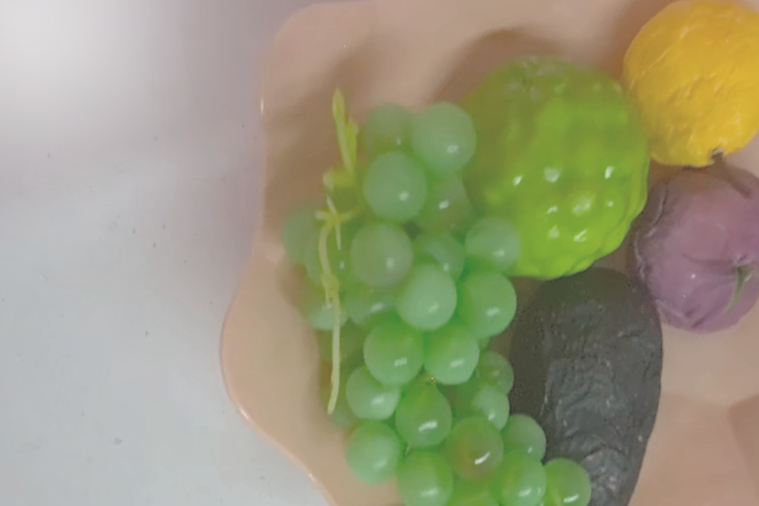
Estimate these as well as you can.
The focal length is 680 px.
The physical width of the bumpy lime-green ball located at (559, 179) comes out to 5.9 cm.
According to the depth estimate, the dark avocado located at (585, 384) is 23.5 cm from the camera.
